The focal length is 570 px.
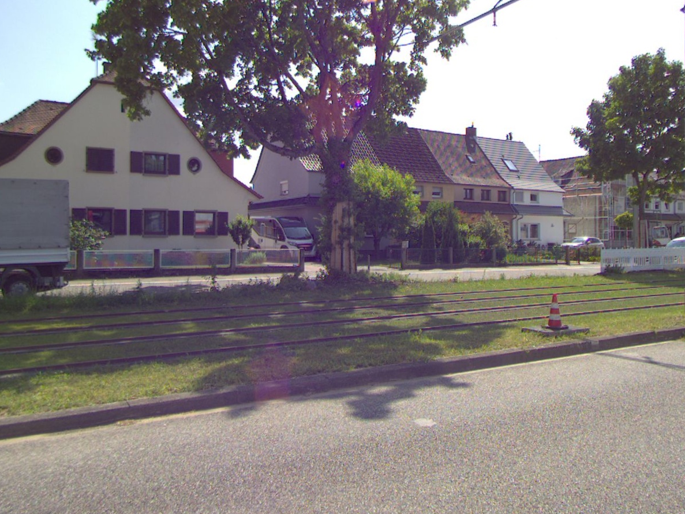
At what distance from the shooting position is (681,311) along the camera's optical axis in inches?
433

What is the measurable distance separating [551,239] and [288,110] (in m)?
30.7

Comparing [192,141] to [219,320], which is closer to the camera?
[219,320]

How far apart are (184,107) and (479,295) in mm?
9935

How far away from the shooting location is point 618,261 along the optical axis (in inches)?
959

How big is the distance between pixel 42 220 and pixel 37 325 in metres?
4.78

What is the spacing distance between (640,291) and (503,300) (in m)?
4.72

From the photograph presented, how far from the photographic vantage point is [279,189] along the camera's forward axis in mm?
40772

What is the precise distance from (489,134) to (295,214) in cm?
2482

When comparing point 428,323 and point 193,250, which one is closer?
point 428,323

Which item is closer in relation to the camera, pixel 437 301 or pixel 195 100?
pixel 437 301

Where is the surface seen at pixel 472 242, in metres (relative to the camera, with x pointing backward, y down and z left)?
(-32.46, -0.81, -7.36)

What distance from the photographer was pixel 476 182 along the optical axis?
45779 mm

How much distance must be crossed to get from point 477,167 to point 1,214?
1586 inches

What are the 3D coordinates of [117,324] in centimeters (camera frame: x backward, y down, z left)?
(-965, 110, 385)

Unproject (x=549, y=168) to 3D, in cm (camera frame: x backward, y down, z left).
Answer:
(-6008, -895, -2176)

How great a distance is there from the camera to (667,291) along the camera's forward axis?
51.0ft

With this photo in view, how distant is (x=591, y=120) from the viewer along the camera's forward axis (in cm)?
2691

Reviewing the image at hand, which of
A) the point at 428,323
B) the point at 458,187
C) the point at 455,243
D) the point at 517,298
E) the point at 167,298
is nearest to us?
the point at 428,323

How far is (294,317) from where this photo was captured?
10388 mm

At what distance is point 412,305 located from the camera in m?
12.6

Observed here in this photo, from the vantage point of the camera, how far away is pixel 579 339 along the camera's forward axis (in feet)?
26.9

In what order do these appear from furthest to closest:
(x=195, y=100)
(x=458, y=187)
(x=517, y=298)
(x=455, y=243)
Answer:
1. (x=458, y=187)
2. (x=455, y=243)
3. (x=195, y=100)
4. (x=517, y=298)
